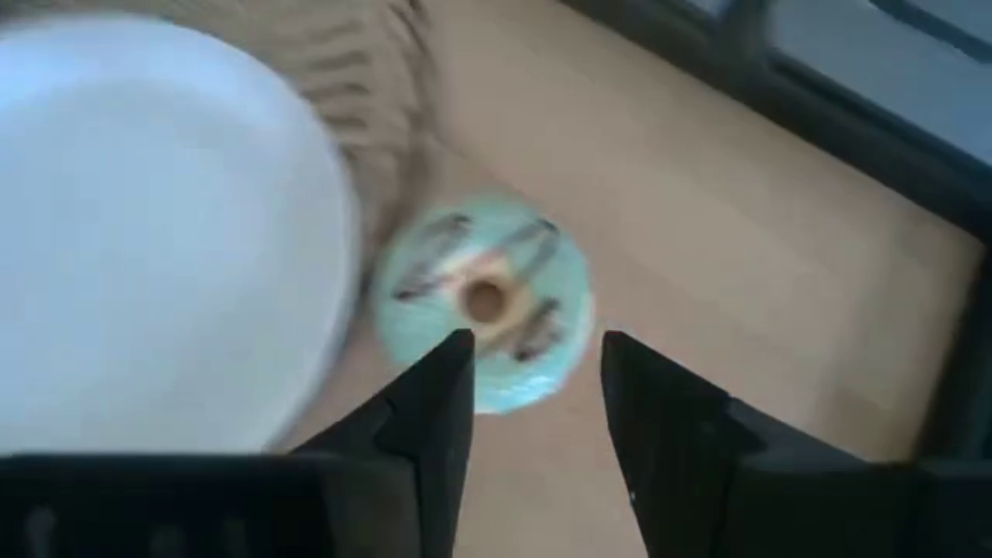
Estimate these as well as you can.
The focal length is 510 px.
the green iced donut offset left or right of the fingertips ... left: 0.015 m
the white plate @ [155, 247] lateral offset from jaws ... left: 0.143 m
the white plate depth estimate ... 0.195 m
